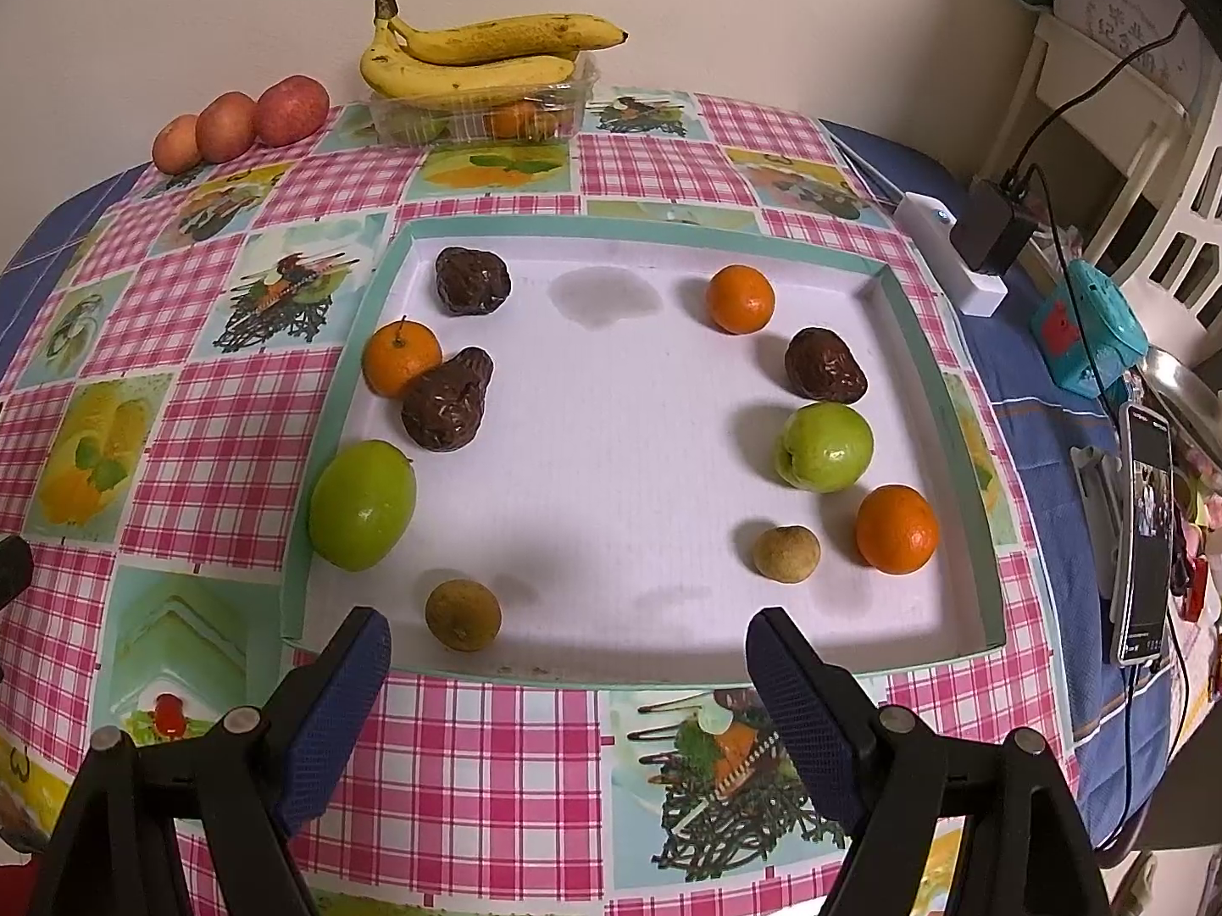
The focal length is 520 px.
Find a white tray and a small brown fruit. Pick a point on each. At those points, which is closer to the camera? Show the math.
White tray: at (894, 291), depth ~ 25.0 cm
Small brown fruit: at (463, 613), depth ~ 17.2 cm
Comparison: 17.2 < 25.0
Closer to the camera: small brown fruit
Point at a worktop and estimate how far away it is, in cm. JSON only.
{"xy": [483, 774], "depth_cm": 16.2}
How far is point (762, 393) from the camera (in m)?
0.238
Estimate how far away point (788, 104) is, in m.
0.420
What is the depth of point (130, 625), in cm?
17.7
